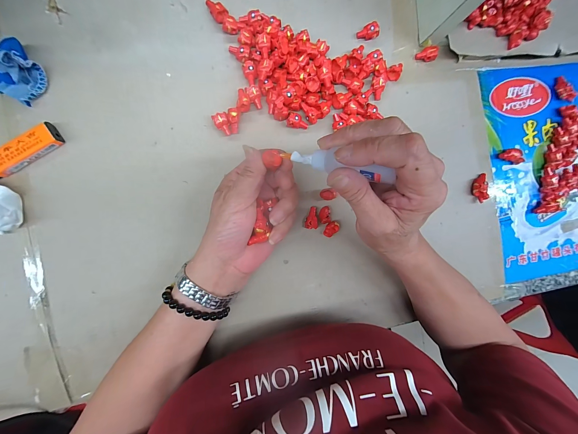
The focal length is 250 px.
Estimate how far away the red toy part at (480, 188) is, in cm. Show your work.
Endpoints: (479, 174), (482, 203)
Actual span: about 3.9 cm
Apparent span = sqrt((482 - 479)^2 + (203 - 174)^2) = 29 px
Distance from the camera = focal length * actual span / apparent span = 250 * 3.9 / 29 = 33.6 cm
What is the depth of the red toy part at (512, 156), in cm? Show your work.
Endpoints: (497, 156), (523, 156)
Actual span: about 3.5 cm
Apparent span = 523 - 497 = 26 px
Distance from the camera = focal length * actual span / apparent span = 250 * 3.5 / 26 = 33.7 cm
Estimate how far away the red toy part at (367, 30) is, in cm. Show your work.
Endpoints: (356, 38), (379, 27)
Actual span: about 3.2 cm
Apparent span = sqrt((379 - 356)^2 + (38 - 27)^2) = 25 px
Distance from the camera = focal length * actual span / apparent span = 250 * 3.2 / 25 = 32.0 cm
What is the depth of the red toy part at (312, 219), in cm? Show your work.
Endpoints: (311, 206), (311, 229)
Actual span: about 2.7 cm
Apparent span = 229 - 206 = 23 px
Distance from the camera = focal length * actual span / apparent span = 250 * 2.7 / 23 = 29.3 cm
